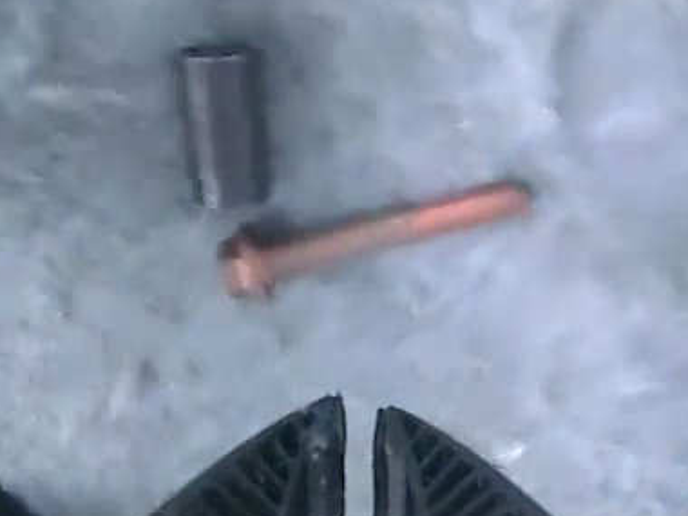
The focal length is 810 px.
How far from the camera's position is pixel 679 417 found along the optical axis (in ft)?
0.702

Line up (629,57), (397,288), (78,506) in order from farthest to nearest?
(78,506), (397,288), (629,57)

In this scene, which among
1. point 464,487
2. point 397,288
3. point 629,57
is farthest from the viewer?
point 397,288

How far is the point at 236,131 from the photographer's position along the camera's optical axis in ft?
0.626

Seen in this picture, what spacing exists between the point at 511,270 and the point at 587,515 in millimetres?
81

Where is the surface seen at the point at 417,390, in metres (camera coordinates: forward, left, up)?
(0.220, -0.020, -0.036)

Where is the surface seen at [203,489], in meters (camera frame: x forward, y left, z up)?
(0.107, 0.018, -0.030)

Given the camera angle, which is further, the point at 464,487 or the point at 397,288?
the point at 397,288

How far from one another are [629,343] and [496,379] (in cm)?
3.6

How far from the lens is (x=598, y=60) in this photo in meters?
0.182

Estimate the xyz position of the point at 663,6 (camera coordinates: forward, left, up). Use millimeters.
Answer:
(176, -70, 55)

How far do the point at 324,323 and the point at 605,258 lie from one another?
74 millimetres

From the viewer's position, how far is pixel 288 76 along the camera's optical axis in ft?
0.627

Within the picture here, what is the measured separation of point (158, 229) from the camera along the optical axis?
0.689ft

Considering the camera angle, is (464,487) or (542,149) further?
(542,149)

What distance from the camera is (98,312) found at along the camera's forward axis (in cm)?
22.0

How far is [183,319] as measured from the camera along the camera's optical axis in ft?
0.718

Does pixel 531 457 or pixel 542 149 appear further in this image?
pixel 531 457

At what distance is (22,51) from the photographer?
197 mm

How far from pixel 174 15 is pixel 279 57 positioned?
0.081 feet

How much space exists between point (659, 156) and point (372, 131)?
0.224ft

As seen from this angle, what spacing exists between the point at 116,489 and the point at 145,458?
0.015 metres

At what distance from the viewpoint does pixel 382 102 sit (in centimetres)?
19.1
